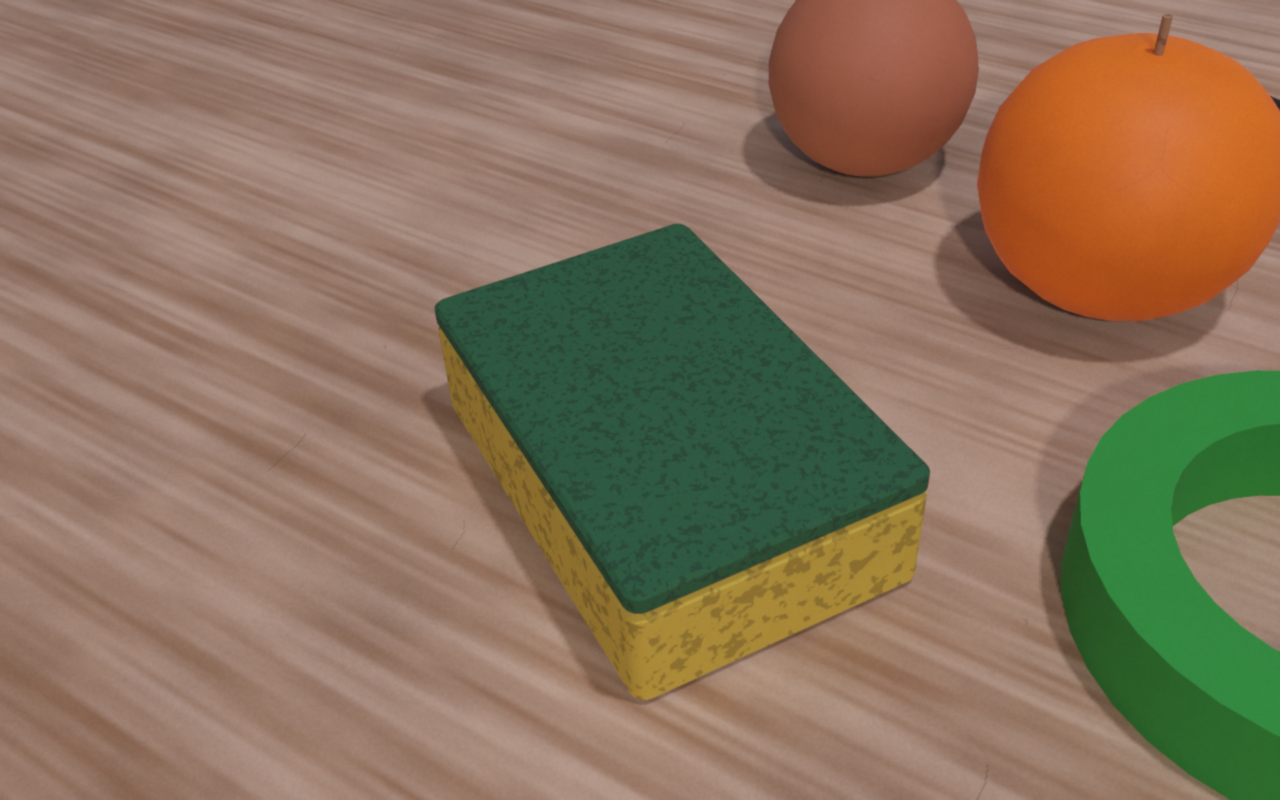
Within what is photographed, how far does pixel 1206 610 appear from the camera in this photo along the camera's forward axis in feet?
0.830

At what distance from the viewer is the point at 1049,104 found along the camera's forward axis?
32.7cm

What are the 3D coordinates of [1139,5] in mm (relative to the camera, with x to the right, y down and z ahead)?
(202, -160, 513)

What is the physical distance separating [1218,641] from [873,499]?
0.071 m

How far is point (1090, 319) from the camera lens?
362mm

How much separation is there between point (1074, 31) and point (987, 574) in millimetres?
291

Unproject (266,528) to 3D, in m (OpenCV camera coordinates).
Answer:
(-0.092, 0.032, 0.314)

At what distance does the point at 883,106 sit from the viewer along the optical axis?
0.382 m

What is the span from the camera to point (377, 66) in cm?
50.1

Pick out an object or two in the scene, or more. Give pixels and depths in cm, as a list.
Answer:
- ball (873, 80): 37.9 cm

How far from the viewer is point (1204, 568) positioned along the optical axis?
292 mm

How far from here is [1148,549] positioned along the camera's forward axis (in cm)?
26.6

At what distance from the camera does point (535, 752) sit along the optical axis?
26.3 cm

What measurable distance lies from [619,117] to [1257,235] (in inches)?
8.82

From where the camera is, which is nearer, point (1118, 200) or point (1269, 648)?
point (1269, 648)

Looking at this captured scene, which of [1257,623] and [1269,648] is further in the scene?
[1257,623]

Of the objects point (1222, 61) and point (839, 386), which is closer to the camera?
point (839, 386)

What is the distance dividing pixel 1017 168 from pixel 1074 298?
0.127 ft
